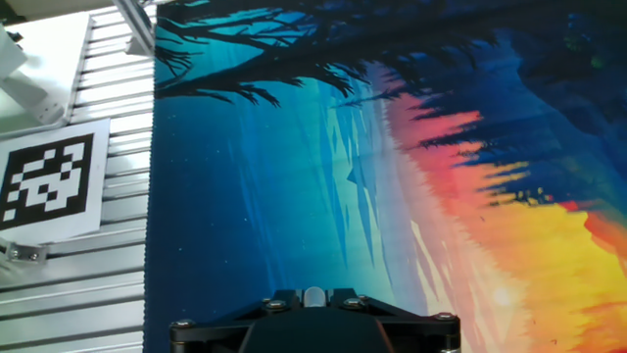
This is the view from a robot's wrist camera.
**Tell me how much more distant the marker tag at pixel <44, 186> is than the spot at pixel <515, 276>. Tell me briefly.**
169 millimetres, approximately.

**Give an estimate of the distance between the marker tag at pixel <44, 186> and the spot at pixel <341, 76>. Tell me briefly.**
My estimate is 502 millimetres.

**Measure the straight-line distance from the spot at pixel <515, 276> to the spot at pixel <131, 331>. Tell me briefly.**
Straight line: 479 millimetres.

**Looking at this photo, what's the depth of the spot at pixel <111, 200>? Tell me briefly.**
668 millimetres, roughly.

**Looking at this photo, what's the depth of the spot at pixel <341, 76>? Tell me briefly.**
About 727 millimetres from the camera.

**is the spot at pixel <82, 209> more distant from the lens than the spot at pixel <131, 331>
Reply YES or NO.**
YES

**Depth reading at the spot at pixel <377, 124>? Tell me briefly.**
Depth: 668 millimetres.

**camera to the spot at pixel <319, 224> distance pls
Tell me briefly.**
I'd say 599 millimetres.

